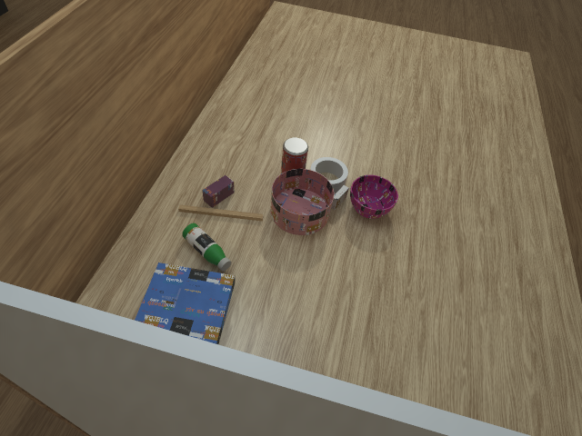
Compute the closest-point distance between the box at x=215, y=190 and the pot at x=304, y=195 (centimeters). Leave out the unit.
10.6
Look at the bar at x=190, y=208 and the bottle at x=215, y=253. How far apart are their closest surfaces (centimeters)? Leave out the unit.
5.4
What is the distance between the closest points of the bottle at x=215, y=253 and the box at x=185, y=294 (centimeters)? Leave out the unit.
1.4
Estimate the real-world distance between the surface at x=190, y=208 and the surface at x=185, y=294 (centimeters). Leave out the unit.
25.5
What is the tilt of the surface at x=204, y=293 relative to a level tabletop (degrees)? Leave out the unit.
0
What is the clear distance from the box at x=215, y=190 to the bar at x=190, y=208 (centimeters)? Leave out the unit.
1.0
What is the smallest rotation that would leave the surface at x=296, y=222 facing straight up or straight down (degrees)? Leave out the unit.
90
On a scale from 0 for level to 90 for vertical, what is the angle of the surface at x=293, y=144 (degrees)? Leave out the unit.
0
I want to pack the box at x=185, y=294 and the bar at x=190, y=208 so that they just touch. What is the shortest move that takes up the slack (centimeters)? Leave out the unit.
17.3
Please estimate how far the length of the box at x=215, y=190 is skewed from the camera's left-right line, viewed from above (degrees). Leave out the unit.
47
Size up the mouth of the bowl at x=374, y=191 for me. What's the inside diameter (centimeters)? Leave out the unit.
11.6
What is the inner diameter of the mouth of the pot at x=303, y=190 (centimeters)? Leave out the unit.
15.2
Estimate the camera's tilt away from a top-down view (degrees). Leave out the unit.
39
